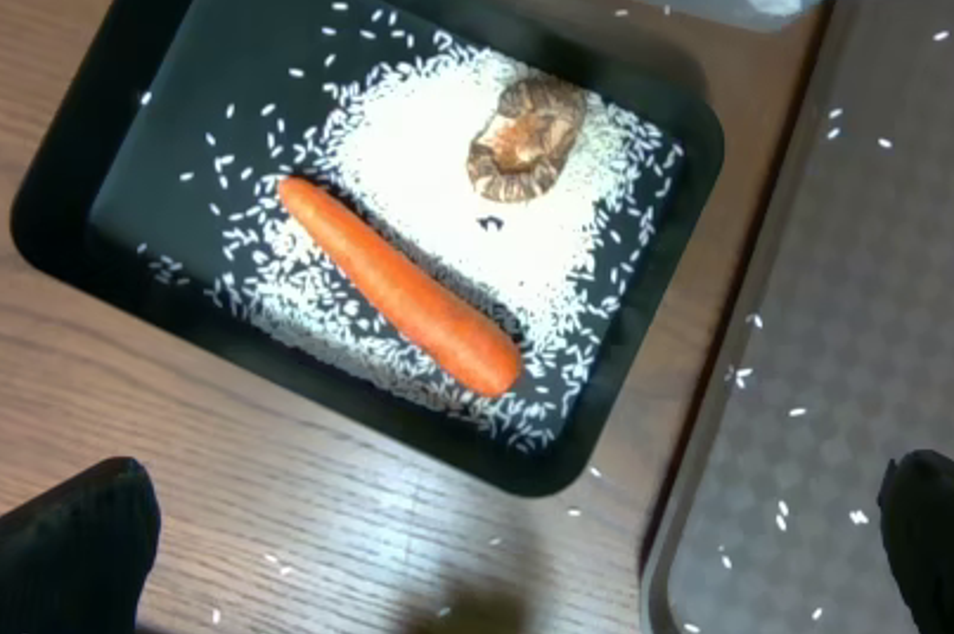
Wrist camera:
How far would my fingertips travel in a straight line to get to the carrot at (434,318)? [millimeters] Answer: 246 mm
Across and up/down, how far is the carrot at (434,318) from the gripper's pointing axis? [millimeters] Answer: left 38 mm; down 114 mm
